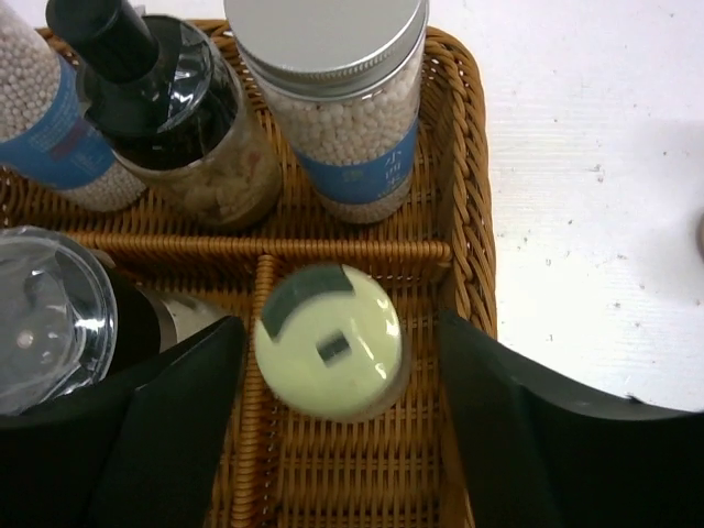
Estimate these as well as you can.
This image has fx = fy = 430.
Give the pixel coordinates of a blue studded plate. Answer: I don't see any blue studded plate in this image.
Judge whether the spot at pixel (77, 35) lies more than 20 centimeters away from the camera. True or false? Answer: false
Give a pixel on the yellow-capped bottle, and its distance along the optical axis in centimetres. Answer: (330, 344), 13.5 centimeters
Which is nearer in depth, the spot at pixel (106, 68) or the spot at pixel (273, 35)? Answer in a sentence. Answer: For the spot at pixel (106, 68) versus the spot at pixel (273, 35), closer to the camera is the spot at pixel (273, 35).
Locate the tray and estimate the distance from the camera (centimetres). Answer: (471, 209), 20.3 centimeters
